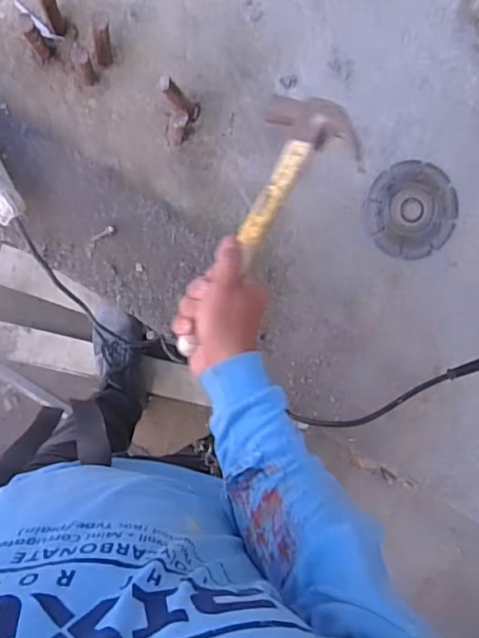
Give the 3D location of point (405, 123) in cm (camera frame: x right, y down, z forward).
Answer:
(18.1, -21.3, 63.9)

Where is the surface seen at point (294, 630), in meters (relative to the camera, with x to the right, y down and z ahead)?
(0.025, 0.145, 0.253)

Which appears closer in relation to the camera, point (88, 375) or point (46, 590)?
point (46, 590)

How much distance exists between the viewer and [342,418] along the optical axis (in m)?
0.659

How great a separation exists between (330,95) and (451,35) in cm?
14.3

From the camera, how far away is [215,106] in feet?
2.053

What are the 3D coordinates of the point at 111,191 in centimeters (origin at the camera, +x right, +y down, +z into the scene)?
(-14.2, -14.0, 62.7)

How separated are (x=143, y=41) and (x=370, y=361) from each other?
432mm

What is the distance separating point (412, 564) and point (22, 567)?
53.47 inches

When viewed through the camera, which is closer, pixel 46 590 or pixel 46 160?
pixel 46 590

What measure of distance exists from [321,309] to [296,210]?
0.115 m

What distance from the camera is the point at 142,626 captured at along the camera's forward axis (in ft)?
0.818

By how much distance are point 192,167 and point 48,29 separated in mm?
206

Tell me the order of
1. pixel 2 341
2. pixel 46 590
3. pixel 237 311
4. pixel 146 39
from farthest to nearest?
pixel 2 341 → pixel 146 39 → pixel 237 311 → pixel 46 590

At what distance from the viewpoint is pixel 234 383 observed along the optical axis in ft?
1.547

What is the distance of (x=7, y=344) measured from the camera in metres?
1.335

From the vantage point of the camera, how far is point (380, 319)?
0.659m

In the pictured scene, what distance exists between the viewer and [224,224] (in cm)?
63.8

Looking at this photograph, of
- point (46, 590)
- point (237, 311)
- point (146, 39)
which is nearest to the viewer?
point (46, 590)

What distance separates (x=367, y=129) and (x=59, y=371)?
0.974 metres

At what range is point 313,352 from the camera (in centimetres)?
65.4

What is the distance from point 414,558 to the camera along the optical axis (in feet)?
4.641

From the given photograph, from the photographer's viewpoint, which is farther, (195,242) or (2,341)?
(2,341)
